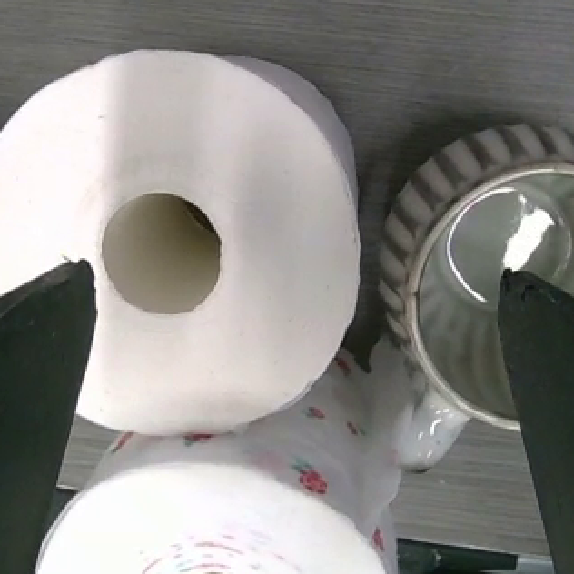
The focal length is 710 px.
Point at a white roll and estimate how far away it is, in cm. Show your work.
Pixel: (191, 171)
Opposite edges: (168, 51), (168, 433)
Span in the image = 433 - 51 = 382 px
Actual span ≈ 10.9 cm
Depth = focal length * actual span / span in the image = 710 * 10.9 / 382 = 20.3 cm
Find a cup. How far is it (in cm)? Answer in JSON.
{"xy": [534, 198], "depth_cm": 28.3}
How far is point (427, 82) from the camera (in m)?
0.28
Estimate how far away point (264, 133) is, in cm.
19.0
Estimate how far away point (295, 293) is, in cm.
19.7
